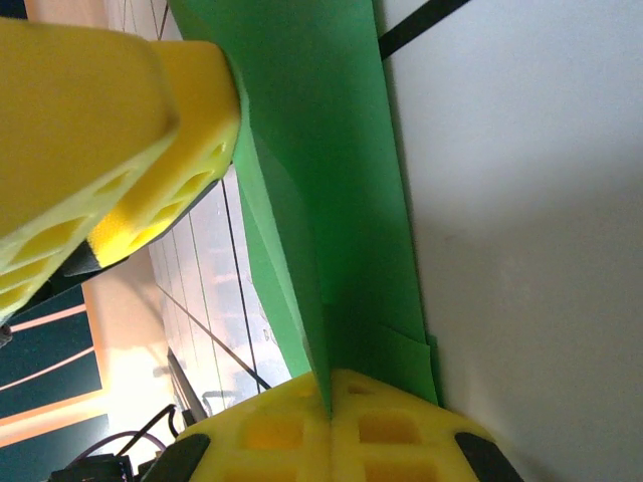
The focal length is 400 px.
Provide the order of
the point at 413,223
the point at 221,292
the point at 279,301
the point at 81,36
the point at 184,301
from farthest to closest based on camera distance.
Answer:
1. the point at 184,301
2. the point at 221,292
3. the point at 279,301
4. the point at 413,223
5. the point at 81,36

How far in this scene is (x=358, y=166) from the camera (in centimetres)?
8.3

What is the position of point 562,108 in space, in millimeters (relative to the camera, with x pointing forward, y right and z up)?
(47, 29, 16)

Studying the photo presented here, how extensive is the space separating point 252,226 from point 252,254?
0.013 m

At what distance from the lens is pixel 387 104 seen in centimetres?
7.2

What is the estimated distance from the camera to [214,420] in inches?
2.71

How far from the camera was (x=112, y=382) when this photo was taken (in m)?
0.666

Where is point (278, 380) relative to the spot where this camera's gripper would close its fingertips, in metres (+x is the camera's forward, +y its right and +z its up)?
(0.067, -0.019, -0.020)

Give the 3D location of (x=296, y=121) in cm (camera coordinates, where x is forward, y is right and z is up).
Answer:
(9.7, -0.6, 3.0)

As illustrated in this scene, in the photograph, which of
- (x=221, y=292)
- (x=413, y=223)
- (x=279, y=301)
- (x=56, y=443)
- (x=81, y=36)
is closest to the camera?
(x=81, y=36)

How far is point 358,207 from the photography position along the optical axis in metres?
0.086

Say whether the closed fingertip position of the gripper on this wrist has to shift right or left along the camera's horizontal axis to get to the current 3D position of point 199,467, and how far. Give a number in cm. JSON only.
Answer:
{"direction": "left", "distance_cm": 1.9}

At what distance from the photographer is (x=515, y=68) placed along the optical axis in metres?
0.051

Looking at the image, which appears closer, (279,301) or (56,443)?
(279,301)

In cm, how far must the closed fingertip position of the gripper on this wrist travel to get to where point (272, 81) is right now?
7.8

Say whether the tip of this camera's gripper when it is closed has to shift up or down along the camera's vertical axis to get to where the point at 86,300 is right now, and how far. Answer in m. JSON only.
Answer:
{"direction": "down", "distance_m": 0.056}

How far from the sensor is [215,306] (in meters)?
0.249

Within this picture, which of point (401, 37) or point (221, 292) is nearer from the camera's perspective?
point (401, 37)

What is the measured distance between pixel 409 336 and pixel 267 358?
103mm

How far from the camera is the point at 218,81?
0.073m

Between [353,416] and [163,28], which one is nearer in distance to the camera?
[353,416]

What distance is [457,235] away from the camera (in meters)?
0.064

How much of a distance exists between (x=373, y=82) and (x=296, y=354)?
0.093 meters

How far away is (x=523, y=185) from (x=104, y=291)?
0.719m

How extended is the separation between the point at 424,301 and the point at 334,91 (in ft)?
0.156

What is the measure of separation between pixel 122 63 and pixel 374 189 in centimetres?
4.8

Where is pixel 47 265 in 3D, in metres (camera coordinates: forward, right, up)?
(0.070, -0.049, -0.004)
